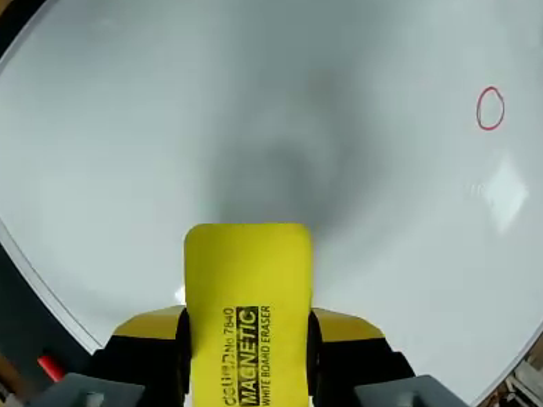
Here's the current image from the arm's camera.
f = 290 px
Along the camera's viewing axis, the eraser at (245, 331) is 9.3 cm out.
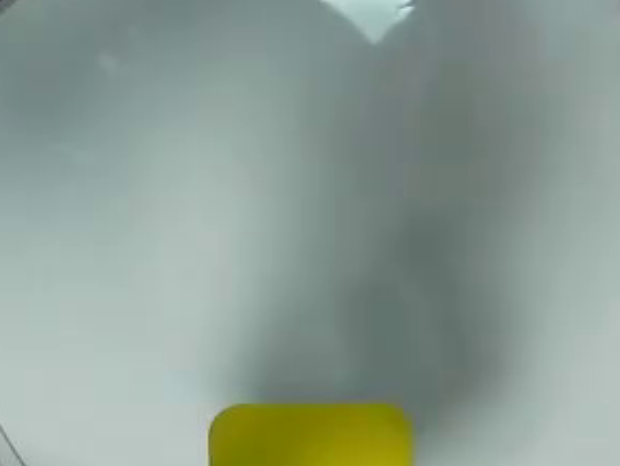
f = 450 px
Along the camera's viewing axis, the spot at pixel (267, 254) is 17.4 cm out.
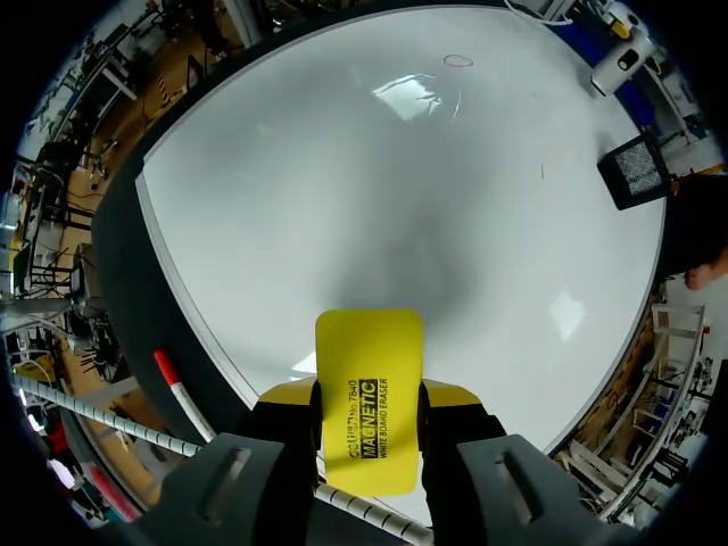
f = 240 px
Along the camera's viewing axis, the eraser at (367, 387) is 9.2 cm out.
